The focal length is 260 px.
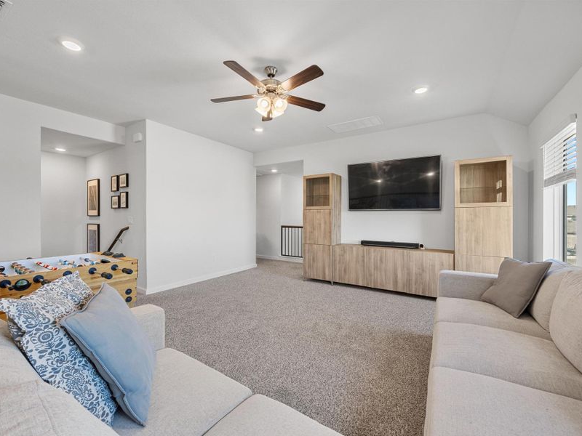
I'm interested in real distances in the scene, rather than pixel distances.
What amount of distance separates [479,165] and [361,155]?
1711 millimetres

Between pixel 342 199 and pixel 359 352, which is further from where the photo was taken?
pixel 342 199

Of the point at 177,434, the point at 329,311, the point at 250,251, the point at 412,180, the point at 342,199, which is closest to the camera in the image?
the point at 177,434

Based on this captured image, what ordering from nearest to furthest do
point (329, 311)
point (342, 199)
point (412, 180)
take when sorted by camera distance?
point (329, 311) < point (412, 180) < point (342, 199)

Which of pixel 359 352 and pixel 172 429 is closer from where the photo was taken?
pixel 172 429

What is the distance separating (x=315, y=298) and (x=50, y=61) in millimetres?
3854

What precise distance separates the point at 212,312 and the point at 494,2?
3681mm

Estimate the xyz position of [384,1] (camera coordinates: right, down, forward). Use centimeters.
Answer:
(62, -143, 174)

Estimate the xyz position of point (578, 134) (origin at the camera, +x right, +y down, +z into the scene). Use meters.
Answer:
(2.39, -0.70, 2.20)

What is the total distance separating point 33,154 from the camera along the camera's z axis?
10.9 feet

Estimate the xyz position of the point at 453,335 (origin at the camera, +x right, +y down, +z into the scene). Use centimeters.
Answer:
(95, 69, 155)

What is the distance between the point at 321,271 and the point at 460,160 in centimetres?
266

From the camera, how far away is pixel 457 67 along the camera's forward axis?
2.51 m

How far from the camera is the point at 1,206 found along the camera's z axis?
3.12 m

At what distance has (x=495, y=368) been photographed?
1.23 meters

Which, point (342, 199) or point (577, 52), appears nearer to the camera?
point (577, 52)

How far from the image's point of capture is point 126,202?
13.6 feet

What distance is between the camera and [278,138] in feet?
15.8

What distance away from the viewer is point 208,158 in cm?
483

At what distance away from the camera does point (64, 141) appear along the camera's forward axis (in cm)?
413

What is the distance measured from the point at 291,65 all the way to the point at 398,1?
3.29ft

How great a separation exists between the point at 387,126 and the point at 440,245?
2.00 m

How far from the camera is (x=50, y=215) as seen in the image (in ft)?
16.6
